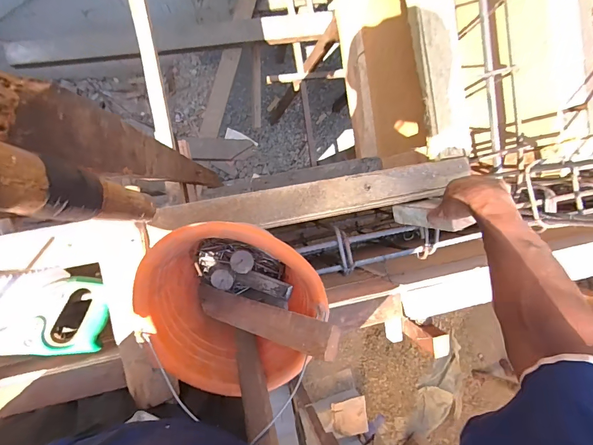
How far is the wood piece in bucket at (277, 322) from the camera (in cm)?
48.5
